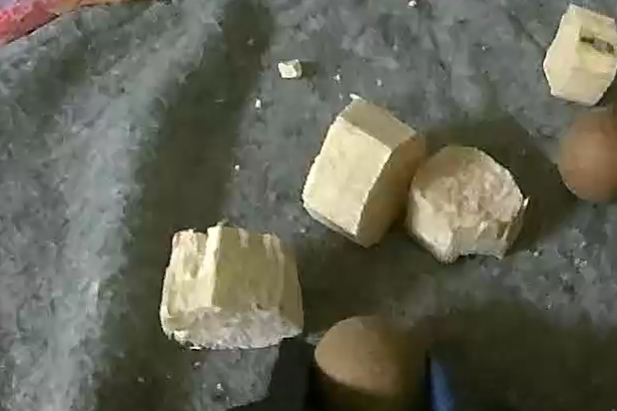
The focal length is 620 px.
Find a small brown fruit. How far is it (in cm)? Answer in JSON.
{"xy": [368, 361], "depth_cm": 10.8}
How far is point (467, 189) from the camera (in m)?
0.138
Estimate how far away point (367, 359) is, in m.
0.108
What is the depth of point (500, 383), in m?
0.126
